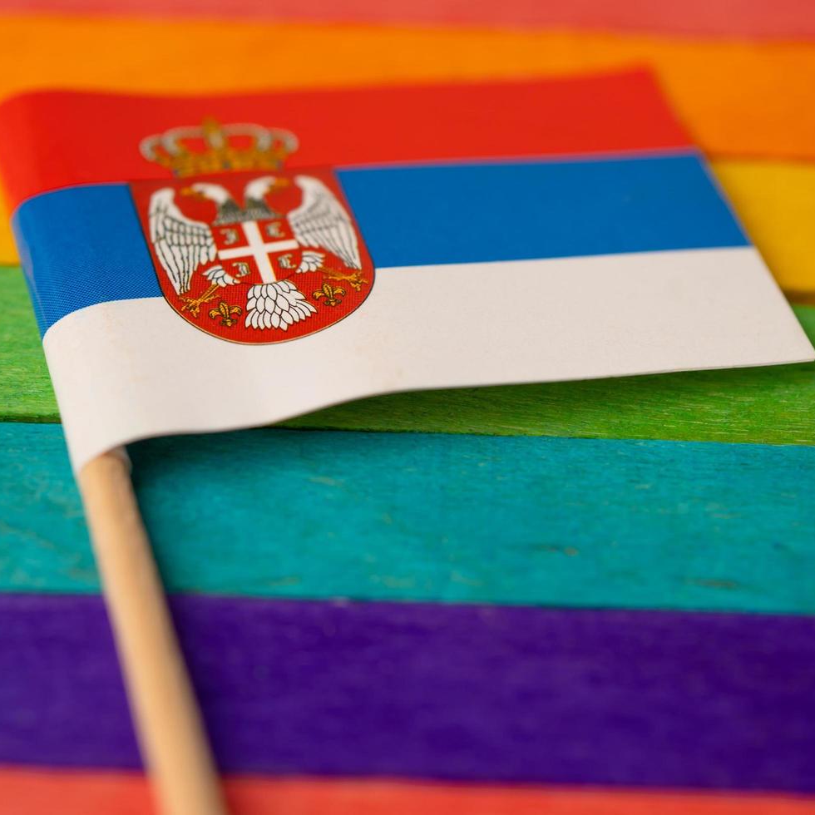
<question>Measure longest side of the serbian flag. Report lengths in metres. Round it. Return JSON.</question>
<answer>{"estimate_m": 0.03}</answer>
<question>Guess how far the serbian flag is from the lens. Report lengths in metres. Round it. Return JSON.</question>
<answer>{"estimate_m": 0.08}</answer>
